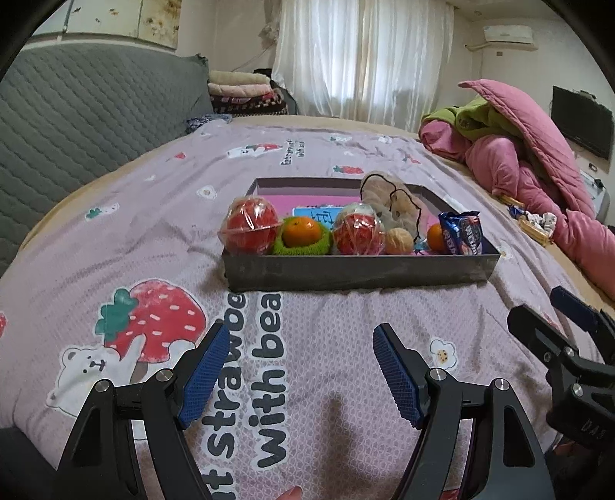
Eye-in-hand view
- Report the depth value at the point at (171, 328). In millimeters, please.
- The estimated depth of the point at (171, 328) from the camera is 162 millimeters.
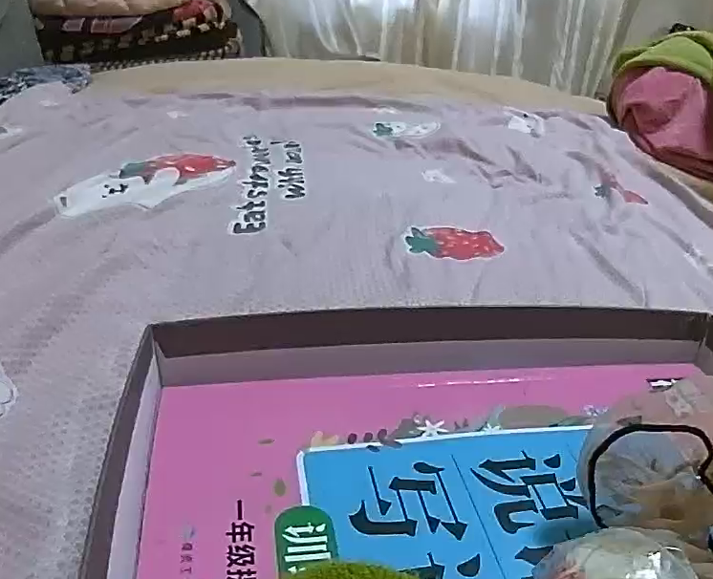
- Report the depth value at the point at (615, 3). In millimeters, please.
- The estimated depth of the point at (615, 3) from the camera is 2610 millimeters.
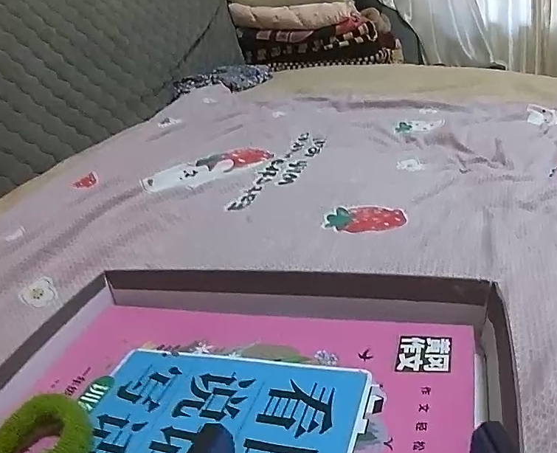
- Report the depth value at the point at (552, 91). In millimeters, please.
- The estimated depth of the point at (552, 91) from the camera is 991 millimeters.
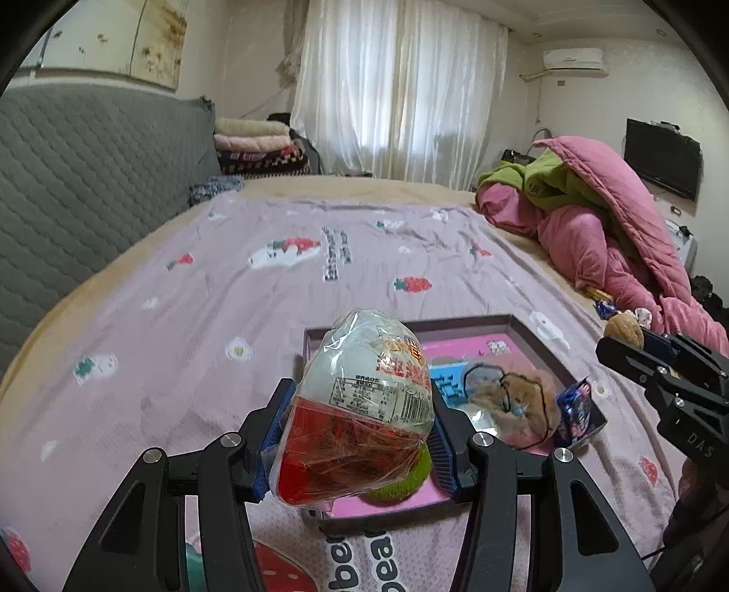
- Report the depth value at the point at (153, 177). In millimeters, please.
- The estimated depth of the point at (153, 177) from the camera is 730 millimeters.
